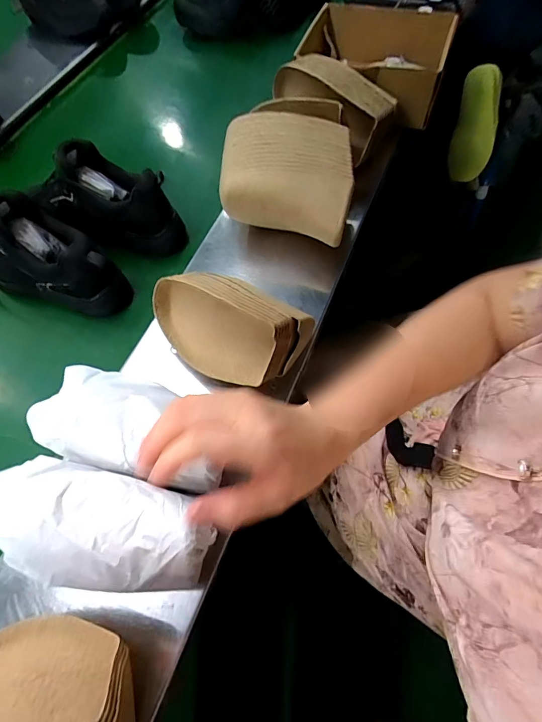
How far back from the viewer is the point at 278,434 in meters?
0.232

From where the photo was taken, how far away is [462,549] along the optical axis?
0.260 meters

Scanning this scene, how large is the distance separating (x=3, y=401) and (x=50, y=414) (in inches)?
8.96

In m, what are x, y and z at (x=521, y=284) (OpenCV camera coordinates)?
(0.205, -0.062, 0.311)

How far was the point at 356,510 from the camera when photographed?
1.847 feet

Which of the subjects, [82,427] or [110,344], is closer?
[82,427]

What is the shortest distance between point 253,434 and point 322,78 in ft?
2.052

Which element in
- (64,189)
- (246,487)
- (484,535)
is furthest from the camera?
(64,189)

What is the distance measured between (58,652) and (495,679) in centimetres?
38.6

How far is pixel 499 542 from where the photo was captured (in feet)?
0.806

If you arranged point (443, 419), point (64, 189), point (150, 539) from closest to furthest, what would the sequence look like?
point (150, 539) → point (443, 419) → point (64, 189)

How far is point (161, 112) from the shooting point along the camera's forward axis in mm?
1188

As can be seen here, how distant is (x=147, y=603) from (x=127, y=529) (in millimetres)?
135

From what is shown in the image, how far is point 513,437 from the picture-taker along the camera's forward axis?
0.964 ft

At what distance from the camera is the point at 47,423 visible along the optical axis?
39.7 cm

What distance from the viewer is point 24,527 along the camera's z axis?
34.3 cm

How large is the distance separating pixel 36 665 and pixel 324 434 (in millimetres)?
375

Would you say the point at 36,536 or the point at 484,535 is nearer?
the point at 484,535

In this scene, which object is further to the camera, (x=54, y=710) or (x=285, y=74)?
(x=285, y=74)

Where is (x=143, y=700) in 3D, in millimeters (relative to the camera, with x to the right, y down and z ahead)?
(-121, 320, 359)

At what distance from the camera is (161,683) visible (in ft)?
1.208

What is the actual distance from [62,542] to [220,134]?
4.361ft

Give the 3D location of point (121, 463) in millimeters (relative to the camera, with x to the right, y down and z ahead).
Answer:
(-151, 103, 384)
